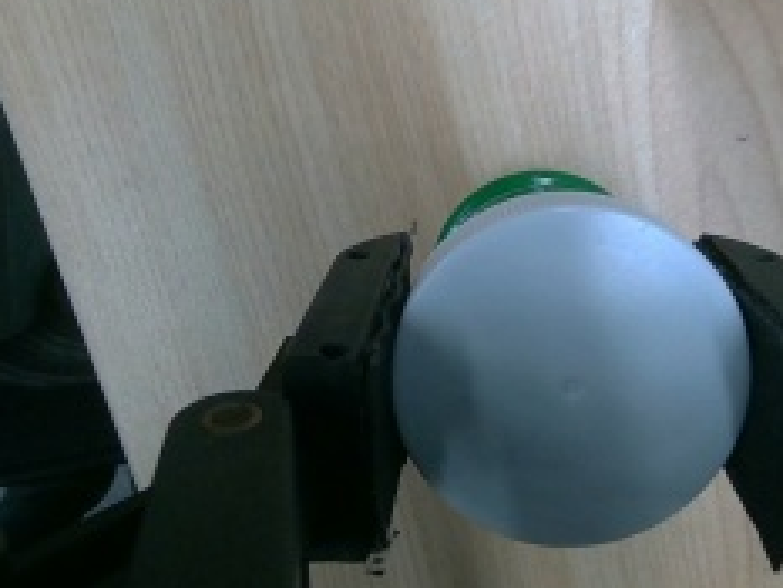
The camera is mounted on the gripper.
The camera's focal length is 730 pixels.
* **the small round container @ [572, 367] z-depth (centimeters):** 7.9
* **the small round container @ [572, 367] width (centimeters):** 3.9
